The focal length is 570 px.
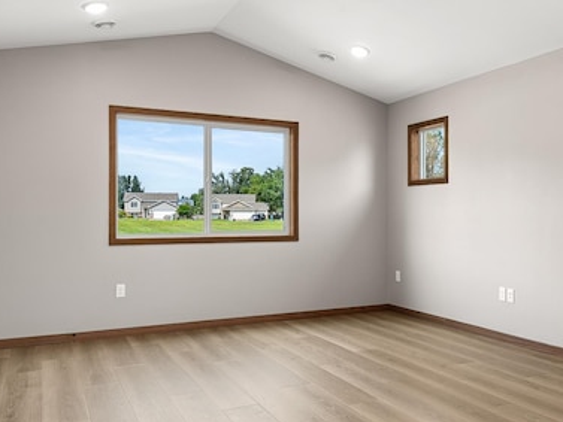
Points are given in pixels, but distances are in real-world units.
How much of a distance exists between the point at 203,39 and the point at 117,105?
3.47ft

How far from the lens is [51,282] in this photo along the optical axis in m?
5.06

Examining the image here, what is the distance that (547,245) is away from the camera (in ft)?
14.3

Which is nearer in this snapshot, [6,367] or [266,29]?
[6,367]

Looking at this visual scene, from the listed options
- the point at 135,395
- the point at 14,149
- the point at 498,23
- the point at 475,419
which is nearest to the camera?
the point at 475,419

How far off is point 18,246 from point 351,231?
126 inches

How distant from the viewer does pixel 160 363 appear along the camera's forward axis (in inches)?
168

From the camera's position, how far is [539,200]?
445 cm

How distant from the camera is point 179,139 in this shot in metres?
5.66

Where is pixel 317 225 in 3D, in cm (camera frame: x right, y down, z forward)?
(39, 16, 607)

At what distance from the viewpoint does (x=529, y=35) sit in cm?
421

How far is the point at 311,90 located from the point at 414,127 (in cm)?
116

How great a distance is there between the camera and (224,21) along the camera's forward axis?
17.3 feet

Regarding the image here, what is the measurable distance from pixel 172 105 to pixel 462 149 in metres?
2.76

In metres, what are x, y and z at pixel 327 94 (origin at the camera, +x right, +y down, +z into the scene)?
(0.51, -1.25, 6.17)

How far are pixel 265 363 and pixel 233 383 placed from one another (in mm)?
537

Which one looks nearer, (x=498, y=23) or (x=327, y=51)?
(x=498, y=23)

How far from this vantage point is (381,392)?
3.43 m

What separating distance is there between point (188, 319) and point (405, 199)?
2.59 meters

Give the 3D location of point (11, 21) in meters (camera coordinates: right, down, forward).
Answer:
(-1.88, -1.33, 4.24)

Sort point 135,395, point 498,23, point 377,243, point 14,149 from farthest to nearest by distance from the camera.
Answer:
point 377,243 > point 14,149 > point 498,23 > point 135,395

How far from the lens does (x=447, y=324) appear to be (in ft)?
17.9

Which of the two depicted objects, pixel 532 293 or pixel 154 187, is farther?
pixel 154 187
